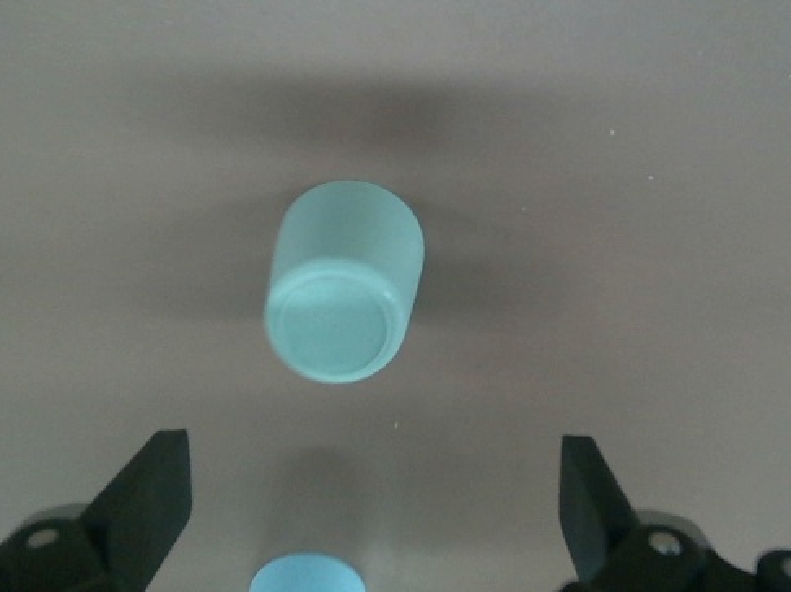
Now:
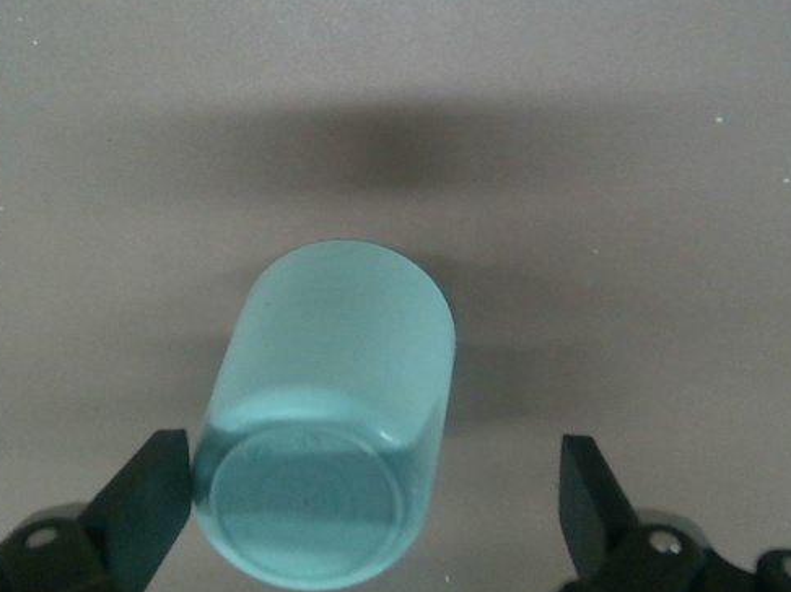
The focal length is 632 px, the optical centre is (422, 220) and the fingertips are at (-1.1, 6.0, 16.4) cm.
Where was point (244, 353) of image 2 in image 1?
[296, 241]
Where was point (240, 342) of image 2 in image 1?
[288, 235]
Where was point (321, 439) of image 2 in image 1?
[349, 287]
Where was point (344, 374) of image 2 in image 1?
[364, 256]
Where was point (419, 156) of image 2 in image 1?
[418, 126]
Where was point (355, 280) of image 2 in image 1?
[368, 206]
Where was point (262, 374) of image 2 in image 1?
[315, 250]
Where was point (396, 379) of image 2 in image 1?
[392, 265]
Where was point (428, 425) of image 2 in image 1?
[408, 294]
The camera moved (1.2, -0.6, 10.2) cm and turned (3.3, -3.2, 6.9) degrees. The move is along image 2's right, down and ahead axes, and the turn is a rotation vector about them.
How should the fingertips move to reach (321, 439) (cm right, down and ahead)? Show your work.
In image 1: (349, 287)
Lens distortion: small
With the camera's turn undone = (349, 287) rotated by (-3.3, 3.2, -6.9) degrees = (395, 330)
Disparity in y = 330 - 439 = -109 px
Pixels from centre = 330 - 220 = 110 px
Depth = (focal length * move down - pixels from centre * move ahead) / disparity = (632 * (-0.6) - 110 * 10.2) / (-109) = (-379.2 - 1122) / (-109) = -1501.2 / (-109) = 13.8 cm
Right of the camera = (x - centre x) * depth / focal length = (321 - 422) * 13.8 / 632 = -2.2 cm
Down from the camera = (y - centre y) * depth / focal length = (439 - 220) * 13.8 / 632 = 4.8 cm
Offset = (right, down, depth) - fingertips = (-2.2, 4.8, 13.8) - (-1.1, 6.0, 16.4) = (-1.1, -1.2, -2.6) cm
Would the fingertips close on that exact spot? maybe
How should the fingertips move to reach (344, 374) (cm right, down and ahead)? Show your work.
In image 1: (364, 256)
Lens distortion: small
With the camera's turn undone = (364, 256) rotated by (-3.3, 3.2, -6.9) degrees = (406, 297)
Disparity in y = 297 - 374 = -77 px
Pixels from centre = 297 - 220 = 77 px
Depth = (focal length * move down - pixels from centre * move ahead) / disparity = (632 * (-0.6) - 77 * 10.2) / (-77) = (-379.2 - 785.4) / (-77) = -1164.6 / (-77) = 15.1 cm
Right of the camera = (x - centre x) * depth / focal length = (344 - 422) * 15.1 / 632 = -1.9 cm
Down from the camera = (y - centre y) * depth / focal length = (374 - 220) * 15.1 / 632 = 3.7 cm
Offset = (right, down, depth) - fingertips = (-1.9, 3.7, 15.1) - (-1.1, 6.0, 16.4) = (-0.8, -2.3, -1.3) cm
Would the fingertips close on that exact spot? no
